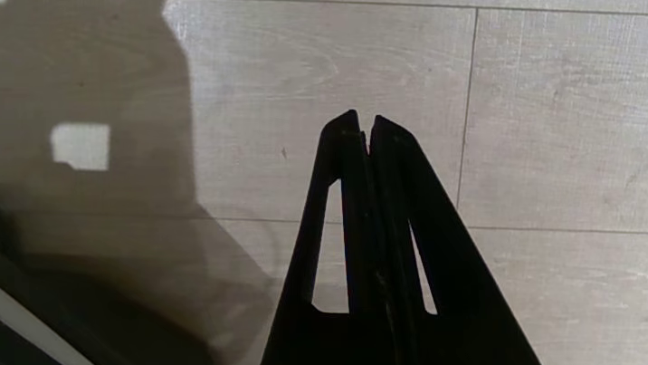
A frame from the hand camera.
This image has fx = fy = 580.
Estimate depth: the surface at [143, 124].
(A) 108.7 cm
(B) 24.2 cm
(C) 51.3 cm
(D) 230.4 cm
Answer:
C
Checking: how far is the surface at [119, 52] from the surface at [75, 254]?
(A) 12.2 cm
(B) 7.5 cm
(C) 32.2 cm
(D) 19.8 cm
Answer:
D
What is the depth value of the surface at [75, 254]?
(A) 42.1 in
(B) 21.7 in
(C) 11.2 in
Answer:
B
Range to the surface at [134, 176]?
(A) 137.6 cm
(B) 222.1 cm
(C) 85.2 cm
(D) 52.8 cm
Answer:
D
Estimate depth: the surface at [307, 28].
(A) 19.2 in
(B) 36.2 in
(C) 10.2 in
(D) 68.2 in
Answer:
A
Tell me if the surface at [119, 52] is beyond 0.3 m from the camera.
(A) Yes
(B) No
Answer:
A
